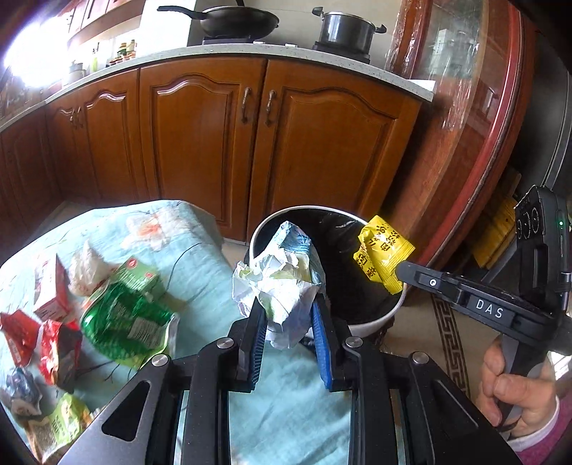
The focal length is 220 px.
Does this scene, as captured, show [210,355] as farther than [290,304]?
No

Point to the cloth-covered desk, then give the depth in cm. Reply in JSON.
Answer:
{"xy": [200, 258], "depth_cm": 28.4}

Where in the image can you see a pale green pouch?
(57,426)

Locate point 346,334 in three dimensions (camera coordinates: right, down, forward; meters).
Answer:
(0.024, 0.039, 0.086)

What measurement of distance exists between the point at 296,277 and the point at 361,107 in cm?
59.8

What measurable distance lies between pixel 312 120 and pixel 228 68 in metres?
0.30

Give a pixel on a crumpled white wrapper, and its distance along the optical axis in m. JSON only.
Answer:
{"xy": [282, 283], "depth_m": 0.114}

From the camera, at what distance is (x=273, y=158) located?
0.67m

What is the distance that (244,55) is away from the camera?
17.96 inches

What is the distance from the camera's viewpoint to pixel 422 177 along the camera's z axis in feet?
2.11

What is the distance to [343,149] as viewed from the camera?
2.034 feet

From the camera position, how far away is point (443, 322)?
82.8 centimetres

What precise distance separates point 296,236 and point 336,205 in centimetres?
64.3

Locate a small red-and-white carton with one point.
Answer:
[50, 286]

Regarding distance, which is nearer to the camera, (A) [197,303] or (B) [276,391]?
(B) [276,391]

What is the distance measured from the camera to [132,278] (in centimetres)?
18.9

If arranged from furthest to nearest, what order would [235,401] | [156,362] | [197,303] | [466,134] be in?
[466,134] → [197,303] → [235,401] → [156,362]

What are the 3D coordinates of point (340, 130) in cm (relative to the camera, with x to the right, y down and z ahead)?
(14.6, -31.8, 58.2)

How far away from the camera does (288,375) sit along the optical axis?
191mm

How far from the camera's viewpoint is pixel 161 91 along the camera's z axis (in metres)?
0.53

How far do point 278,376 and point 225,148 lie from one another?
67.3 cm

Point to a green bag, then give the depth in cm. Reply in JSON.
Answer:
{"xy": [125, 322], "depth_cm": 14.6}
